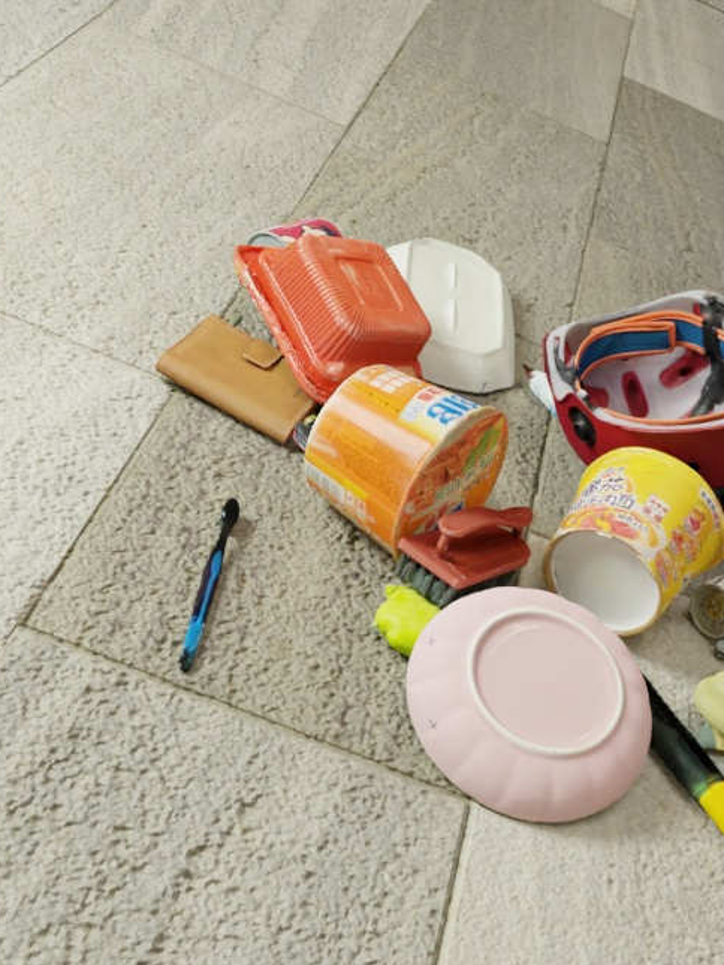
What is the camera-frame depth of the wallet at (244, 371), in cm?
122.5
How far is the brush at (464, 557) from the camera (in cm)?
110.5
